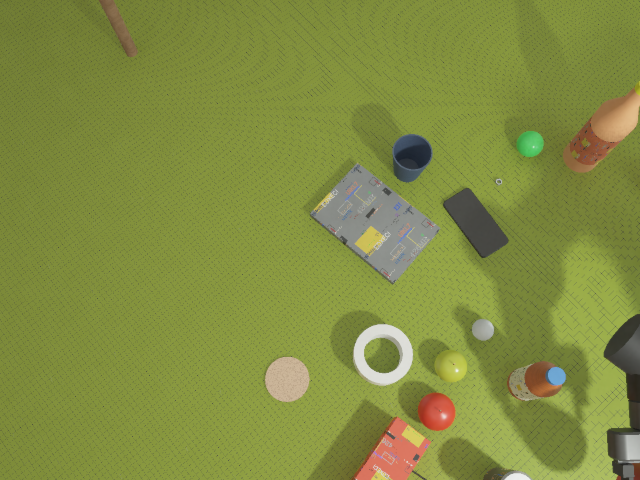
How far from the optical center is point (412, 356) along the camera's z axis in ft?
3.953

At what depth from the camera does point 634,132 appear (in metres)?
1.401

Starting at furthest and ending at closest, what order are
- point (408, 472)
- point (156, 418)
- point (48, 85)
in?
point (48, 85) > point (156, 418) > point (408, 472)

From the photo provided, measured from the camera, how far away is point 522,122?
1.409 meters

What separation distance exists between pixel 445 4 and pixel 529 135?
411 millimetres

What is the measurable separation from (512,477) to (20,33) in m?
1.444

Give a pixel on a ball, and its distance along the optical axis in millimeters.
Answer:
[530, 143], 1335 millimeters

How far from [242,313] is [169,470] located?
1.083 ft

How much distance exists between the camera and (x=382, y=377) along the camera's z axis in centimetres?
119.3

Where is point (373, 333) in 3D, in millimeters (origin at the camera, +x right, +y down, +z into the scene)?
(105, 184, 1218)

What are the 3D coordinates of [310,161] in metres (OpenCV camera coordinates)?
(-0.021, -0.175, 1.381)

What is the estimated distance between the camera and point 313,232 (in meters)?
1.332

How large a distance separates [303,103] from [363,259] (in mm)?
396

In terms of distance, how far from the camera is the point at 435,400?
1.168 m

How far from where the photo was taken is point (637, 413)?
97.5 centimetres

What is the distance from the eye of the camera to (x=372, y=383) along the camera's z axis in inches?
48.42

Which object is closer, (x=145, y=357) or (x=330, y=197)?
(x=145, y=357)

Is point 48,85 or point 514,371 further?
point 48,85
